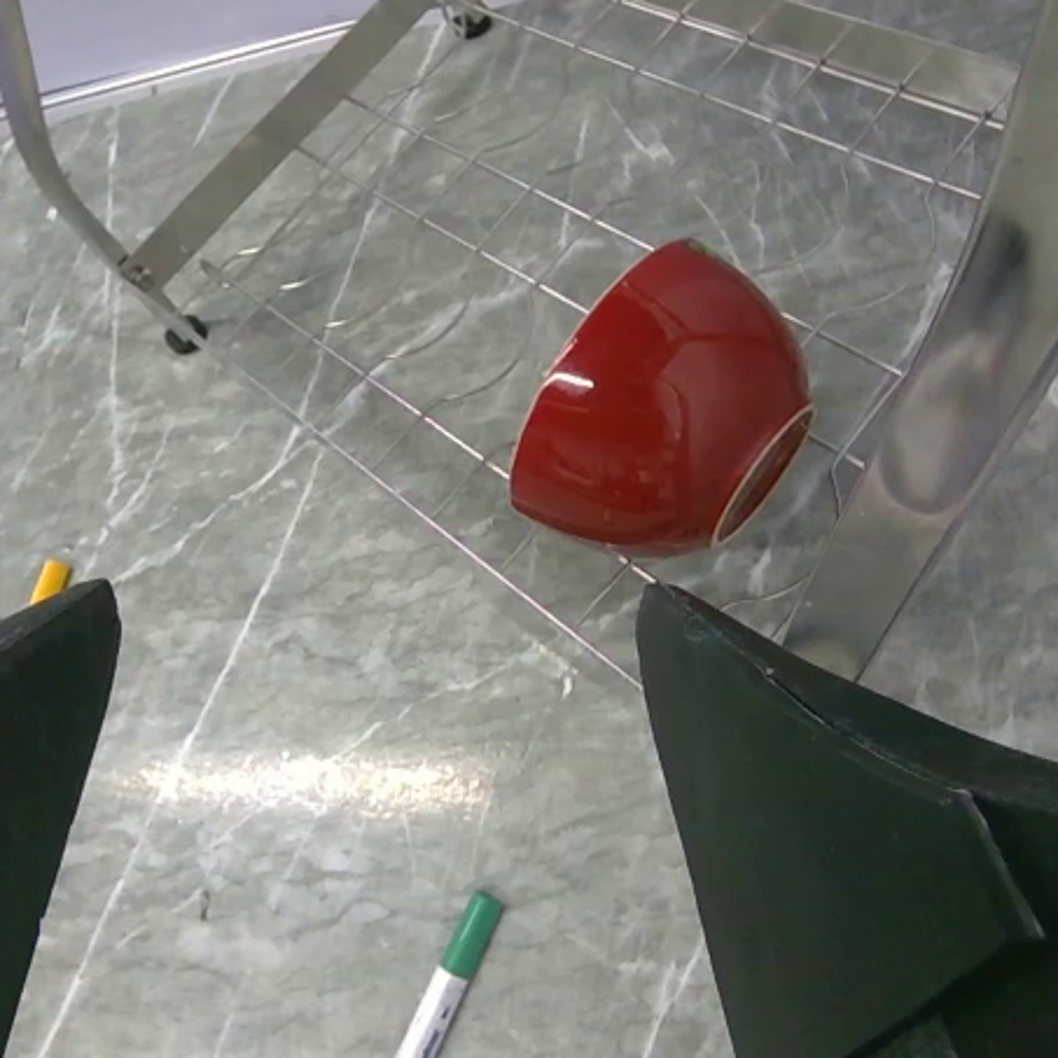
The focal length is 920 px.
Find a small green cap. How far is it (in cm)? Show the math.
Pixel: (484, 912)
Opposite edges: (454, 975), (490, 896)
Apparent size = √((490 - 454)² + (975 - 896)²) = 87 px
True size ≈ 3.2 cm
Distance = focal length · true size / apparent size = 920 · 3.2 / 87 = 33.8 cm
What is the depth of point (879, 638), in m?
0.199
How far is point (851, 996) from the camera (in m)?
0.080
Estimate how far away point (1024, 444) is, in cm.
36.5
